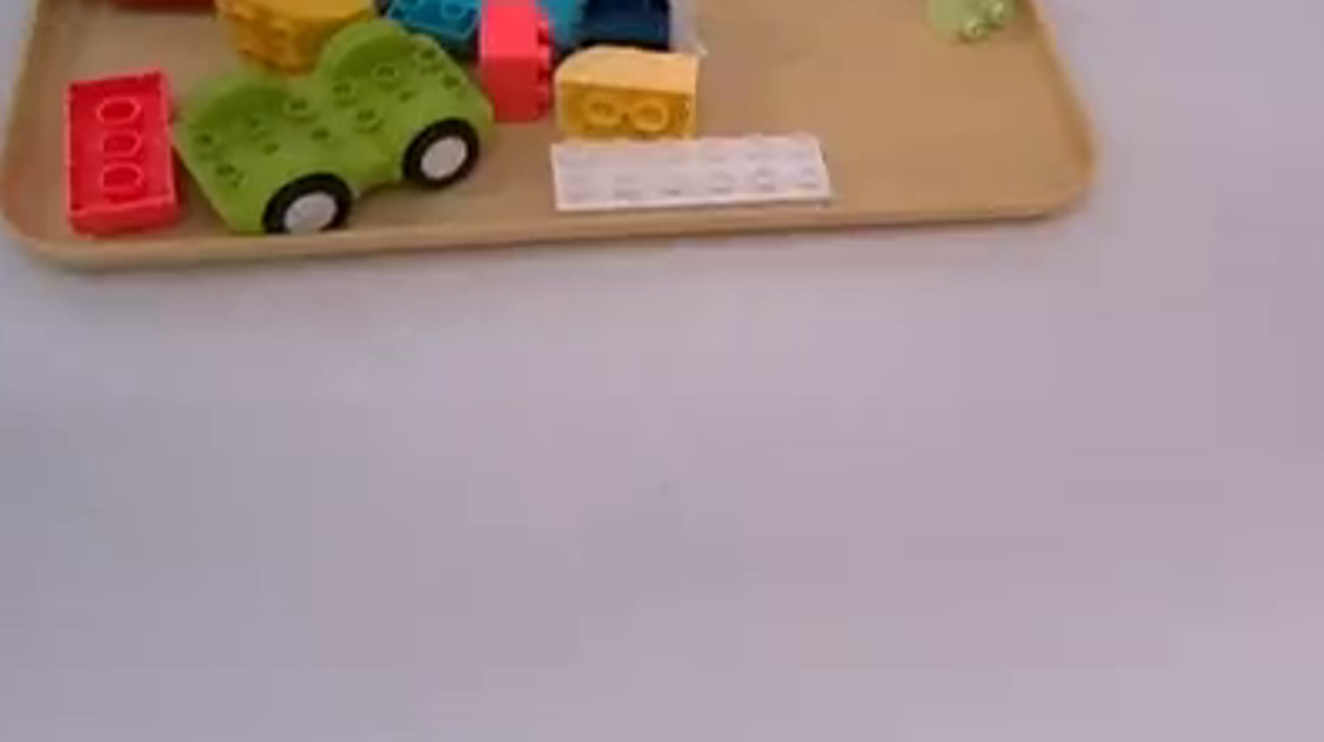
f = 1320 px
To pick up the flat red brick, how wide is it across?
3.3 centimetres
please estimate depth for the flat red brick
43.2 centimetres
